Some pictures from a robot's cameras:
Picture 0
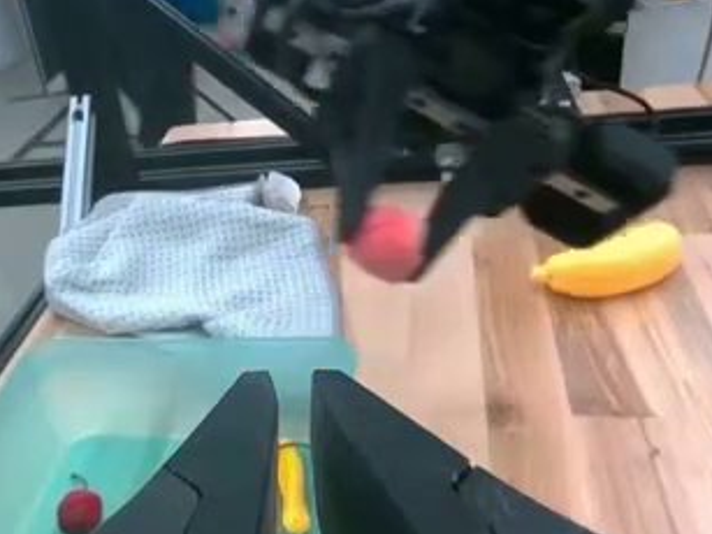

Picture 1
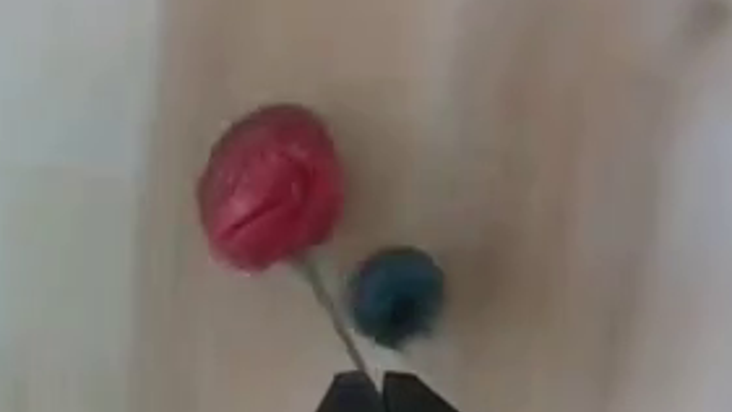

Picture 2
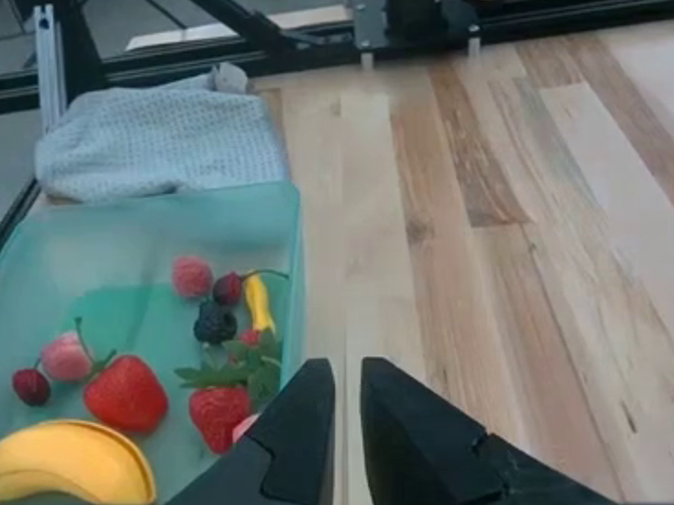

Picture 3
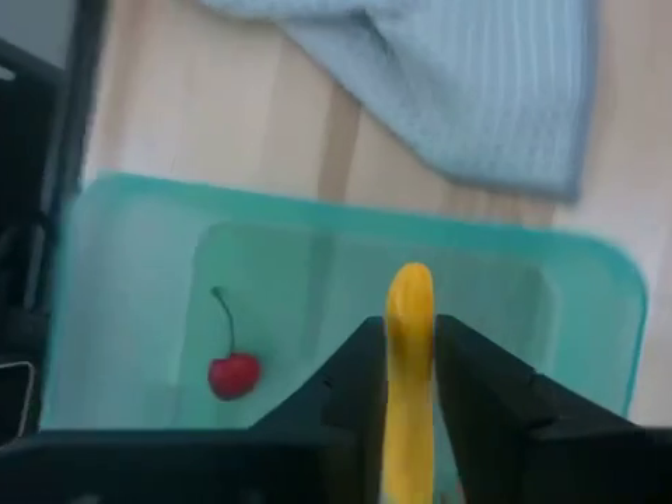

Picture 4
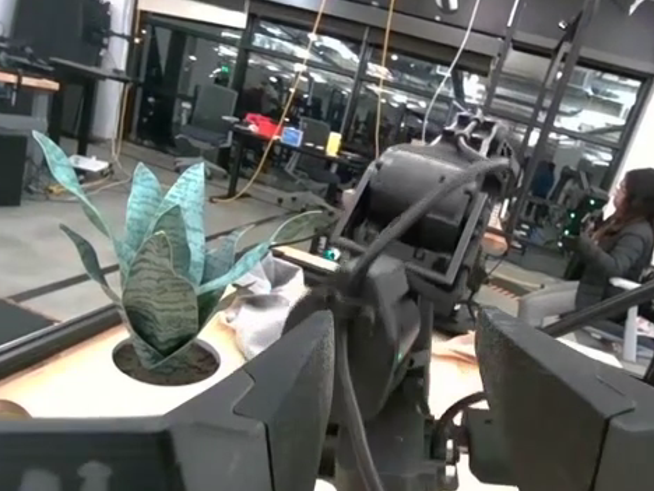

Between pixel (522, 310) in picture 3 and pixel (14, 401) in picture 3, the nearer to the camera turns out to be pixel (522, 310) in picture 3.
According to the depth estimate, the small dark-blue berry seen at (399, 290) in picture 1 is 12.6 cm from the camera.
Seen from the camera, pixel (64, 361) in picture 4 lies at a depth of 46.6 cm.
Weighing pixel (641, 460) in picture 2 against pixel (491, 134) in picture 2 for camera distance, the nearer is pixel (641, 460) in picture 2.
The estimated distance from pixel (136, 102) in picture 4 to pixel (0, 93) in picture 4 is 185.1 cm.
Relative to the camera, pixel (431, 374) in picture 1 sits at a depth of 13.1 cm.
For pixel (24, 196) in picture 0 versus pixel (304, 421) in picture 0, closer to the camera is pixel (304, 421) in picture 0.
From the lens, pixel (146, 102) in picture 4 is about 483.1 cm away.
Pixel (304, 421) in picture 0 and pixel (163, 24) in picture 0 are 37.8 cm apart.
